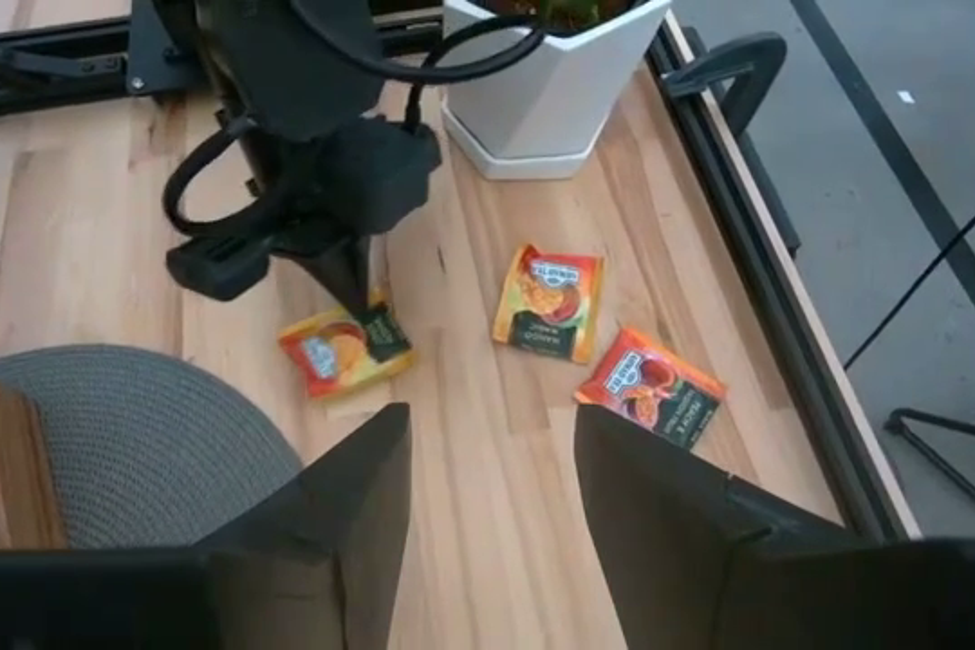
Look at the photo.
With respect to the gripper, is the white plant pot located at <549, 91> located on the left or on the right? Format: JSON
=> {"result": "right"}
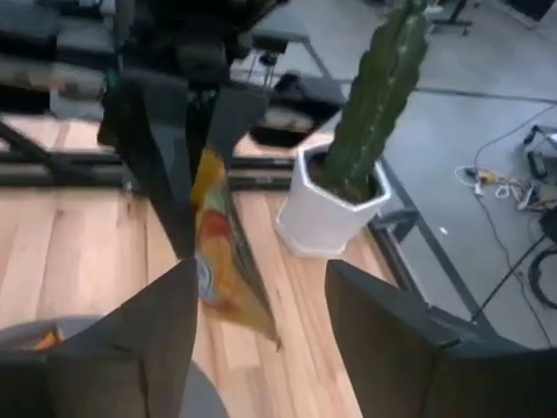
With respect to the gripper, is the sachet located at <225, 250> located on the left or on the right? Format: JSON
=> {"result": "left"}
